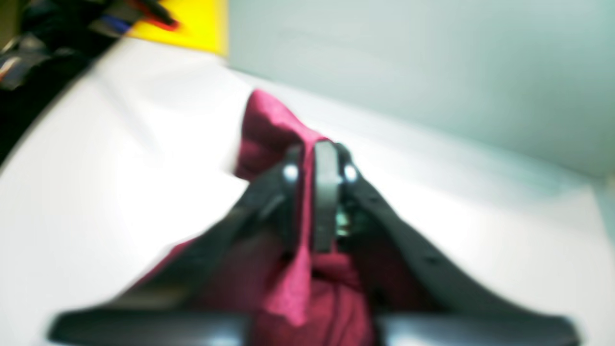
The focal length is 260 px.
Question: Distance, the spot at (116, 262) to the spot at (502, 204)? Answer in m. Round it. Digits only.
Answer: 0.55

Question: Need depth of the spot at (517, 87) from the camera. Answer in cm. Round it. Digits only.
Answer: 36

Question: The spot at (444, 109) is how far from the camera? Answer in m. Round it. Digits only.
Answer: 0.41

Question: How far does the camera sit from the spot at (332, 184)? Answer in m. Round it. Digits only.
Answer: 0.10

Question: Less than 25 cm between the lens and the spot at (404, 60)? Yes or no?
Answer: no

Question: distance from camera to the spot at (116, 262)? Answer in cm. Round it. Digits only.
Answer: 28

